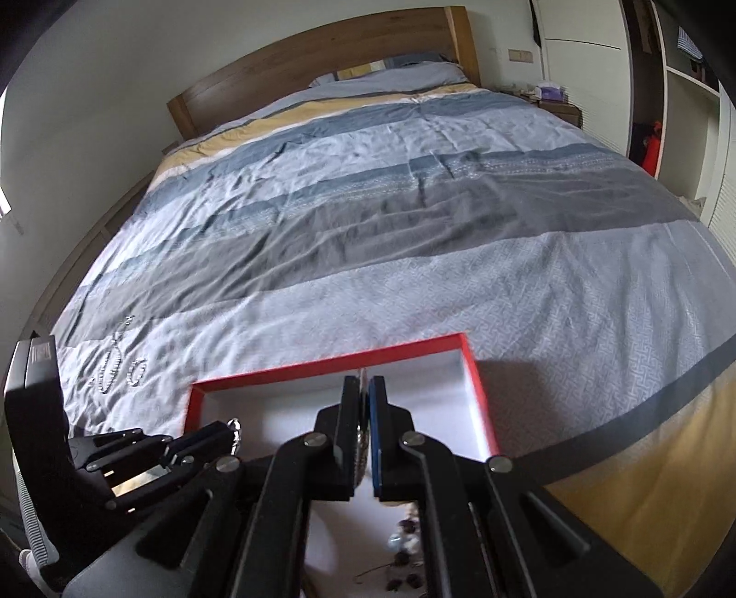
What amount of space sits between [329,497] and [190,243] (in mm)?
526

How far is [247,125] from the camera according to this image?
1053 mm

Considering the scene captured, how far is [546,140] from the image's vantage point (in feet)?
1.33

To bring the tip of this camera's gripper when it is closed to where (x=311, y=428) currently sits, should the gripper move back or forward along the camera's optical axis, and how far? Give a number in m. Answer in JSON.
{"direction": "forward", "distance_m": 0.054}

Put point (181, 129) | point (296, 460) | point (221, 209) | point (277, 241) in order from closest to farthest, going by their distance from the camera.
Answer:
point (296, 460) → point (277, 241) → point (221, 209) → point (181, 129)

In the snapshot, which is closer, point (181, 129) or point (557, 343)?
point (557, 343)

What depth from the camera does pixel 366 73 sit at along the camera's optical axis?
1.04 m

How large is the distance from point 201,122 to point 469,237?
189.7 centimetres

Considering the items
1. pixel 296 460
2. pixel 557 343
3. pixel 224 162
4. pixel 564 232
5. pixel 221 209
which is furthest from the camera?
pixel 224 162

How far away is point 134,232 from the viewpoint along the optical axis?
714 mm

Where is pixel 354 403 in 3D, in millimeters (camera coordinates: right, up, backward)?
(-3, -34, -99)

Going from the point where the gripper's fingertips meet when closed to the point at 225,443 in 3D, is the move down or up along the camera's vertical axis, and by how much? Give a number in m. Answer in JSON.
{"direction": "down", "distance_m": 0.054}

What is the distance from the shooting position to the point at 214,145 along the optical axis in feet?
3.46

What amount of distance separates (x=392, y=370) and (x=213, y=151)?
4.503ft

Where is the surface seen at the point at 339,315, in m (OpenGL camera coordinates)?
(-0.021, -0.005, -0.241)

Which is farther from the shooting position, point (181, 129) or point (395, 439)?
point (181, 129)

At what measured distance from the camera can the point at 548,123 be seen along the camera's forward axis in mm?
460

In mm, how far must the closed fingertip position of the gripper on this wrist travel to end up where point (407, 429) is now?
47

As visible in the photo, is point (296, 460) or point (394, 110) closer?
point (296, 460)

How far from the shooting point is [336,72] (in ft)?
3.64

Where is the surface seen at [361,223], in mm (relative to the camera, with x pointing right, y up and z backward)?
(-3, 102, -324)

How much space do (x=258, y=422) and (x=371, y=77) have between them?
57.36 inches

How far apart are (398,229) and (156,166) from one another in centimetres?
223.9

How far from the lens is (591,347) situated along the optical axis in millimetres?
156

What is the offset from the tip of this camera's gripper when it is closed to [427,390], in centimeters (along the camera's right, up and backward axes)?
(4.1, -1.7, -4.9)

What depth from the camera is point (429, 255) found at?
25.6 cm

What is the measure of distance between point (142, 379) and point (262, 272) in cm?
20.5
